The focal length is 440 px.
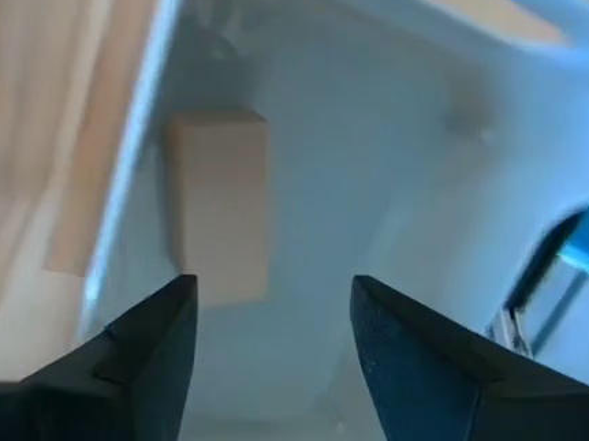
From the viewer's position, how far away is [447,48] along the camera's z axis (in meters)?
0.190

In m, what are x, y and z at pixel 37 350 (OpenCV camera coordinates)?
(-0.105, 0.053, 0.169)

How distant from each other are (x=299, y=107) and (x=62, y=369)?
0.436ft

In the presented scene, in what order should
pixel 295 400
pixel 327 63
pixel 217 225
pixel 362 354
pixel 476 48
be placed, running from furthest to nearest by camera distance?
pixel 295 400 → pixel 476 48 → pixel 327 63 → pixel 217 225 → pixel 362 354

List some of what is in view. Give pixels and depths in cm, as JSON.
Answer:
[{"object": "tan block", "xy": [219, 208], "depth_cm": 14.3}]

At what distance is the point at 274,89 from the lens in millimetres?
163

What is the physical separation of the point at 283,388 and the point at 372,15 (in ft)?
0.559

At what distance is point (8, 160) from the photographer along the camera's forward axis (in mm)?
138

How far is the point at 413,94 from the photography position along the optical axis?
0.620 ft

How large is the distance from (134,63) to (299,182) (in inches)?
3.03

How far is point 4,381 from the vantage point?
0.167 metres

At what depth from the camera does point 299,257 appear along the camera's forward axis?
0.641 ft

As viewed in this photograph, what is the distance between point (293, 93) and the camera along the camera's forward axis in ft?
0.546

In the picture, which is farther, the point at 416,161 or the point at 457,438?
the point at 416,161

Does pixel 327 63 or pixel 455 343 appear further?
pixel 327 63

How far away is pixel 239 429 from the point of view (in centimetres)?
21.2

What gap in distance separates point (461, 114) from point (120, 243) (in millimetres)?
148

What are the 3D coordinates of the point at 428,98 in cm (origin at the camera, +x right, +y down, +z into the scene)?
(5.5, -5.1, 19.3)
